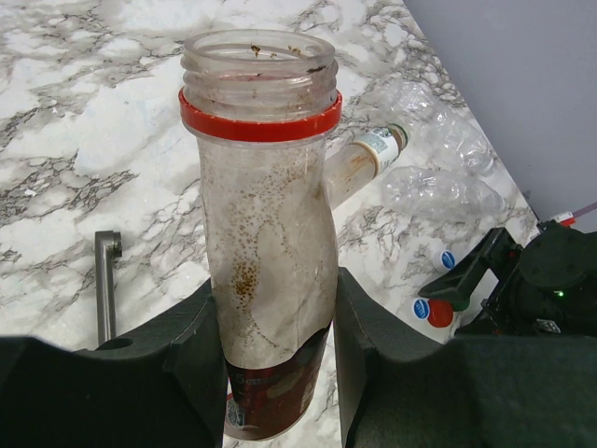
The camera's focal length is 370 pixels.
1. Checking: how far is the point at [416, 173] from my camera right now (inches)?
21.4 in
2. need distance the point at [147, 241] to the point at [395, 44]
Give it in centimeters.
50.9 cm
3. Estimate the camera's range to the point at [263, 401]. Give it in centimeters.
12.6 cm
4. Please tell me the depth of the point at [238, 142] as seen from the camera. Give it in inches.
3.2 in
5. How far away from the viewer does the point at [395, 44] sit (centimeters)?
60.7 cm
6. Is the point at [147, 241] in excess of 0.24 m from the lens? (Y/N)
Y
